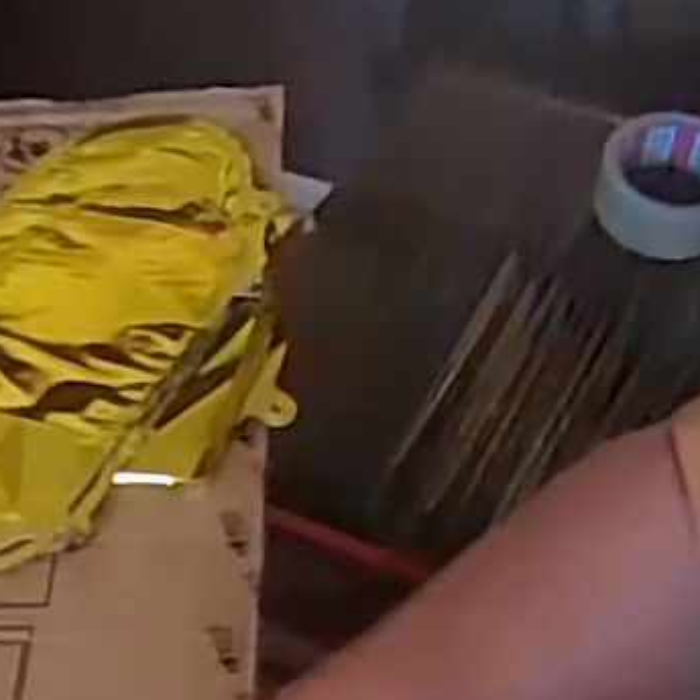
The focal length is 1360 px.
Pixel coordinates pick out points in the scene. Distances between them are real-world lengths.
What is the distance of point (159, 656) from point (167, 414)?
0.373 feet

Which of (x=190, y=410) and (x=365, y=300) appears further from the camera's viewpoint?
(x=365, y=300)

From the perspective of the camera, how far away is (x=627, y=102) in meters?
2.430

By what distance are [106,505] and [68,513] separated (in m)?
0.016

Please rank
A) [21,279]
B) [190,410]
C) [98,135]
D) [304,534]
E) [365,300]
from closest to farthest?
[190,410] < [21,279] < [98,135] < [304,534] < [365,300]

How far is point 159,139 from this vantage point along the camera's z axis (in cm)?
70.4

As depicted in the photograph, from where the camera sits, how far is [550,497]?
0.437 m

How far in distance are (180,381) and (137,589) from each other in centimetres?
9.9

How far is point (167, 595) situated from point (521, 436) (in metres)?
0.407

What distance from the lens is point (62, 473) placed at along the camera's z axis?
55.3 centimetres

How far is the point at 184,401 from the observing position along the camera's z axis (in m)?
0.577

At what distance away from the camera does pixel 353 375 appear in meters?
0.939

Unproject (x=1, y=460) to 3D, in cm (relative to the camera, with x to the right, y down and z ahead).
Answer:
(-14.3, 4.5, 55.3)

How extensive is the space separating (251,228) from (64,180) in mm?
101

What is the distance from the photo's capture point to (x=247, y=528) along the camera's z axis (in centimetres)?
53.8

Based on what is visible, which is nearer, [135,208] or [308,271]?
[135,208]

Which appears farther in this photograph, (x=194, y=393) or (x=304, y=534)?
(x=304, y=534)

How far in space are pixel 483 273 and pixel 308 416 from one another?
20.2 cm

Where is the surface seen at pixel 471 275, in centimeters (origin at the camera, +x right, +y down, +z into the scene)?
(8.9, -5.5, 101.8)

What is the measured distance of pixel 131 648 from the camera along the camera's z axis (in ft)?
1.656

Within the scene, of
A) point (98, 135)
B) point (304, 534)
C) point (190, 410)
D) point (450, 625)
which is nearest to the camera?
point (450, 625)

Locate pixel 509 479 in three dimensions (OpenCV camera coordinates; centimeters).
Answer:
(10.0, 8.1, 85.5)

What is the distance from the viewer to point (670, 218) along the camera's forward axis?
99.9cm
